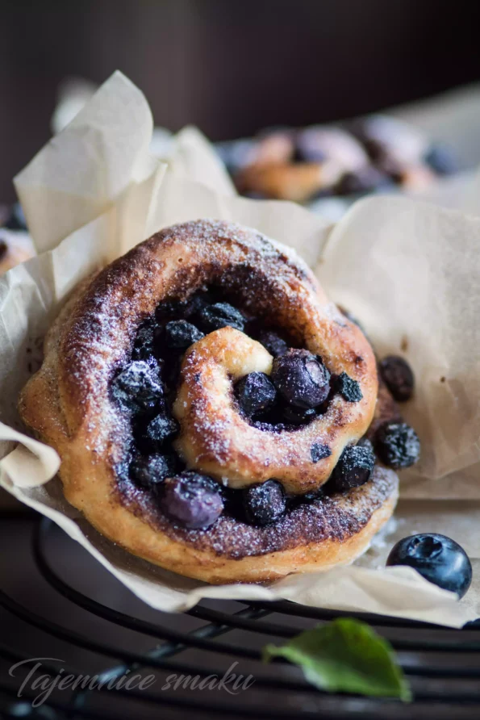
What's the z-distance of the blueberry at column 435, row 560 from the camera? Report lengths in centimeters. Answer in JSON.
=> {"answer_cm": 20.7}
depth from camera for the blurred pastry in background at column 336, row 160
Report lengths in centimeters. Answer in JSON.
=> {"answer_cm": 39.6}
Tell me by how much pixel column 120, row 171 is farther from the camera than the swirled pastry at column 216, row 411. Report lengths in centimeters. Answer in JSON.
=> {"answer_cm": 3.5}
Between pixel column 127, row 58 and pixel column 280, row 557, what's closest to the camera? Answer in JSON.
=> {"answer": "pixel column 280, row 557"}
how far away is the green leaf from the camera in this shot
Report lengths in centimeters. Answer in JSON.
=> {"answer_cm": 17.6}
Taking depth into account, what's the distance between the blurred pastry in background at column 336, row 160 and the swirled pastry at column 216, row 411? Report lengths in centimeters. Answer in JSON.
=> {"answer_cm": 21.6}
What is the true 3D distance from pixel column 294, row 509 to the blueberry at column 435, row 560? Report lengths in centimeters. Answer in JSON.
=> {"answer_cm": 3.0}
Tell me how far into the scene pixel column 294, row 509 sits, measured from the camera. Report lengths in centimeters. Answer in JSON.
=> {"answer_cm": 20.8}
